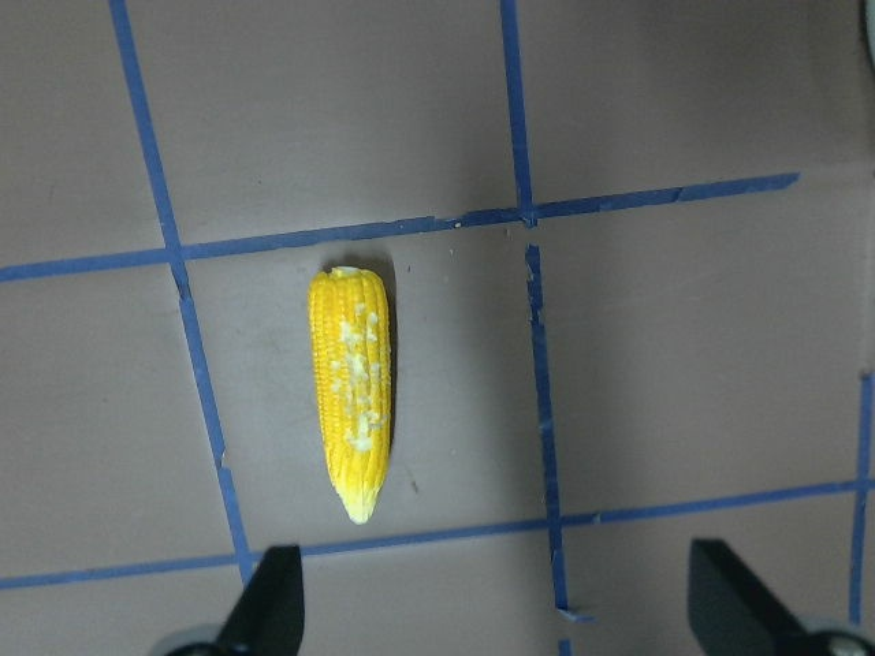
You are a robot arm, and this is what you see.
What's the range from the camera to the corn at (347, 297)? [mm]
390 mm
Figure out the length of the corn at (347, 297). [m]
0.18 m
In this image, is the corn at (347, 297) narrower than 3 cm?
no
